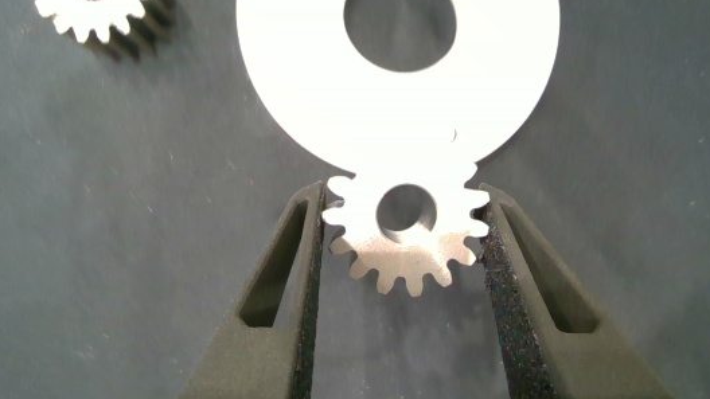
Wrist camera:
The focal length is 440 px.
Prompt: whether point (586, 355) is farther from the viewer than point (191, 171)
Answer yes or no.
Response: no

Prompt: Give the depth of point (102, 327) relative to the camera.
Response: The depth is 0.185 metres.

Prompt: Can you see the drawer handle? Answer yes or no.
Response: no

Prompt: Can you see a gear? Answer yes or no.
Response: yes

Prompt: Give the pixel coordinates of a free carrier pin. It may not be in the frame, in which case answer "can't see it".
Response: can't see it

